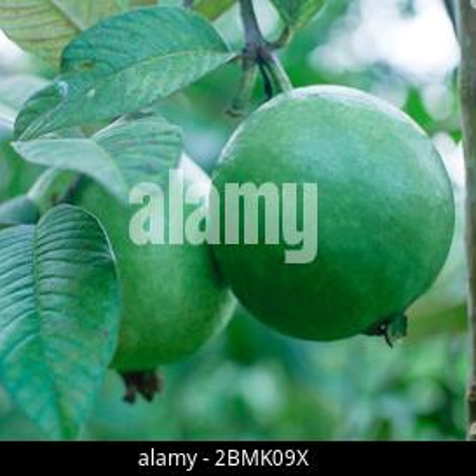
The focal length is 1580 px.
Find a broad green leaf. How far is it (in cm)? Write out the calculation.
Pixel: (44, 314)
Edges: (39, 222), (53, 436)
Span in pixels = √((53 - 39)² + (436 - 222)²) = 214 px
Physical span ≈ 6.1 cm
Depth = focal length · physical span / span in pixels = 1580 · 6.1 / 214 = 45.0 cm
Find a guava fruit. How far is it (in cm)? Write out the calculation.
Pixel: (351, 213)
Edges: (332, 86), (340, 337)
Span in pixels = √((340 - 332)² + (337 - 86)²) = 251 px
Physical span ≈ 7.8 cm
Depth = focal length · physical span / span in pixels = 1580 · 7.8 / 251 = 49.1 cm
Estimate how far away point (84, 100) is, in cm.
46.3
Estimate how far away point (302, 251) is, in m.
0.485
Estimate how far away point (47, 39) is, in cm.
54.7
